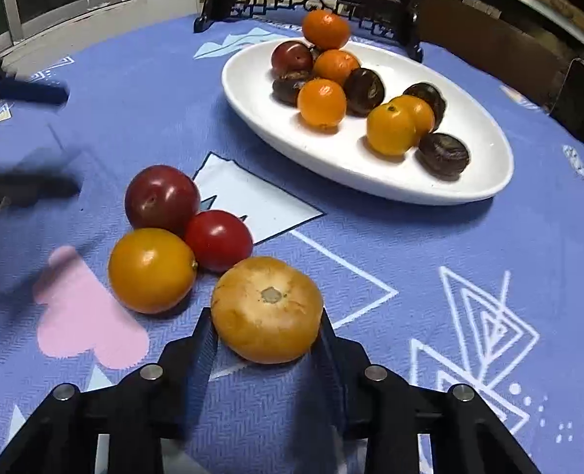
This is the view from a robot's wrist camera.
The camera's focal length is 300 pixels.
(1) Measured from the camera, is point (472, 260) farther than point (79, 397)? Return JSON.
Solution: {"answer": true}
(2) Determine whether point (303, 384) or point (239, 147) is closer to the camera. Return JSON.
Solution: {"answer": "point (303, 384)"}
(3) What's the distance from my viewpoint to point (29, 194)? Measure in centimetres. Return JSON.
Solution: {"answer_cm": 8.5}
(4) Estimate the distance between the camera and point (45, 177). Measure in centimetres. Return JSON.
Solution: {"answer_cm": 9.3}
(5) From the camera, how far is point (37, 111)? Measure in centimetres. Return JSON.
Solution: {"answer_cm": 22.8}
(6) Let me check the distance from point (239, 147) to point (472, 260). Measure in centimetres. Return JSON.
Solution: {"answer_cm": 17.5}
